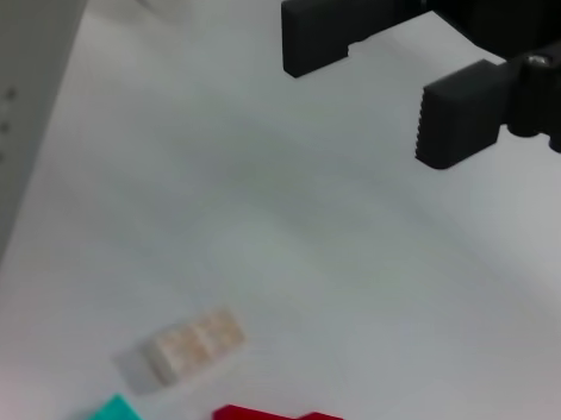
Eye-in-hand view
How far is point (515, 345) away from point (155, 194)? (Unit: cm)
around 17.1 cm
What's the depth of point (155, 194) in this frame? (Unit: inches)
around 11.3 in
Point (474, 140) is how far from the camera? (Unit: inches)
around 7.3 in
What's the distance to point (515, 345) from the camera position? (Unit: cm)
around 32.6 cm
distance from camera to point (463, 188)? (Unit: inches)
around 14.6 in
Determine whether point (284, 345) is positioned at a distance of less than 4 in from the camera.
no
